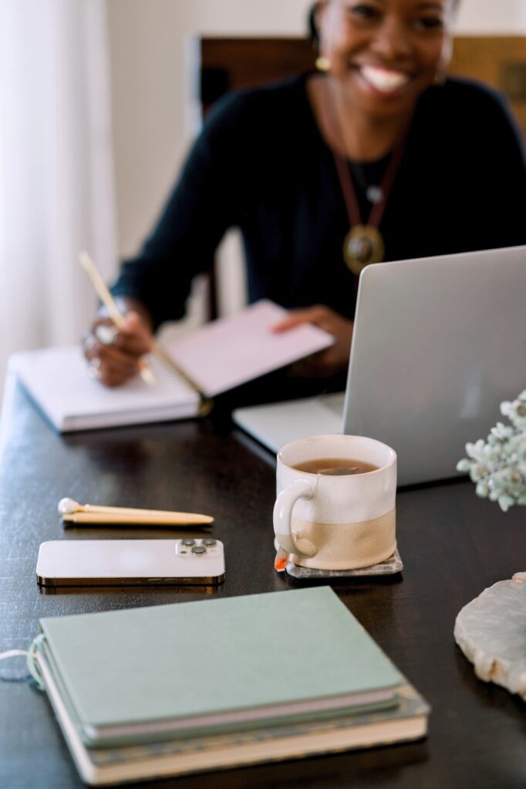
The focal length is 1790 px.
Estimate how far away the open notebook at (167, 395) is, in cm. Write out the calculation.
Edges: (32, 401), (332, 338)
Physical size across the view ≈ 31.7 cm
Size in pixels = √((332 - 32)² + (401 - 338)²) = 307 px
Distance from the camera = focal length · physical size / size in pixels = 1790 · 31.7 / 307 = 184.8 cm
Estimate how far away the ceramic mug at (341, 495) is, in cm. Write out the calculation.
Edges: (334, 435), (334, 570)
Physical size across the view ≈ 10.5 cm
Size in pixels = 570 - 435 = 135 px
Distance from the camera = focal length · physical size / size in pixels = 1790 · 10.5 / 135 = 139.2 cm
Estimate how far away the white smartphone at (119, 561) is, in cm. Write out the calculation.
Edges: (37, 563), (224, 562)
Physical size across the view ≈ 14.8 cm
Size in pixels = √((224 - 37)² + (563 - 562)²) = 187 px
Distance from the camera = focal length · physical size / size in pixels = 1790 · 14.8 / 187 = 141.7 cm
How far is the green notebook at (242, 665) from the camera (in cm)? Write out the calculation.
Edges: (62, 684), (380, 647)
Physical size across the view ≈ 21.7 cm
Size in pixels = √((380 - 62)² + (684 - 647)²) = 320 px
Distance from the camera = focal length · physical size / size in pixels = 1790 · 21.7 / 320 = 121.4 cm
